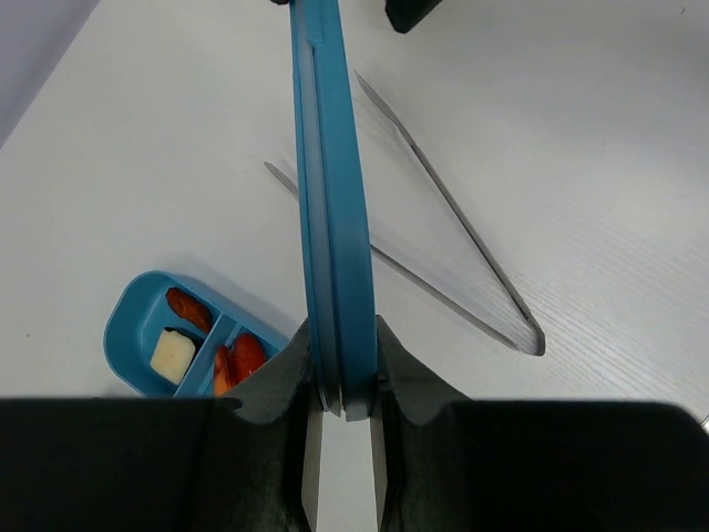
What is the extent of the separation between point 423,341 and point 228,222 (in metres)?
0.213

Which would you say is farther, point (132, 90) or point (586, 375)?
point (132, 90)

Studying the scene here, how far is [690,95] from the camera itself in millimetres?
321

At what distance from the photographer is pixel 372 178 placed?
1.241 ft

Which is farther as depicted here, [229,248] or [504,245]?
[229,248]

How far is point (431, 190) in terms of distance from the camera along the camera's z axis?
0.364 meters

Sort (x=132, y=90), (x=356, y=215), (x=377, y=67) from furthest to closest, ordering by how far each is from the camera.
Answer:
(x=132, y=90), (x=377, y=67), (x=356, y=215)

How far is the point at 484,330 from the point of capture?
0.339 m

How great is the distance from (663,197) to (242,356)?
13.81 inches

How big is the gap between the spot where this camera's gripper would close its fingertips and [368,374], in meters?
0.050

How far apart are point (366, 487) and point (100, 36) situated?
1.793ft

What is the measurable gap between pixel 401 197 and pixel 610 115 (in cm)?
17.4

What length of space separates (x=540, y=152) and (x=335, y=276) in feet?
1.010

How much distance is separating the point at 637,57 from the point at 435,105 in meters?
0.158

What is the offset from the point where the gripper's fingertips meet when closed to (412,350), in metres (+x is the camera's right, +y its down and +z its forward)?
(0.048, 0.047, 0.204)

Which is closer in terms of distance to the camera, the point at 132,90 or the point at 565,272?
the point at 565,272

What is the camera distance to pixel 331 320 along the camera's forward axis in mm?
96

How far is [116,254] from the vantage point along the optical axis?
1.448ft

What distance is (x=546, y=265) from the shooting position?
1.096ft

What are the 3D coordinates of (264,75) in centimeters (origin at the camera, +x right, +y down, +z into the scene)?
(-9.0, -19.0, 41.9)

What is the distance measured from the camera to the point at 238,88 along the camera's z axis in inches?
16.73

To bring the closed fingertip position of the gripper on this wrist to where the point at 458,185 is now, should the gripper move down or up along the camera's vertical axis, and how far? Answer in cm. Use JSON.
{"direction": "up", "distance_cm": 8.9}

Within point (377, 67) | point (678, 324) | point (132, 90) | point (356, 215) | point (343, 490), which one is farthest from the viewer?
point (132, 90)

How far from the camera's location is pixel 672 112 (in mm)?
323

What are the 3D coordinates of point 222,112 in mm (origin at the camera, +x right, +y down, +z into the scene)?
(-133, -157, 427)

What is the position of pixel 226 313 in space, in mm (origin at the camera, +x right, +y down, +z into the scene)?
(-106, 35, 354)

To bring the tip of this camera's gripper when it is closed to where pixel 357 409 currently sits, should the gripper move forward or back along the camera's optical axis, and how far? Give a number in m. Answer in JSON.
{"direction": "back", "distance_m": 0.045}
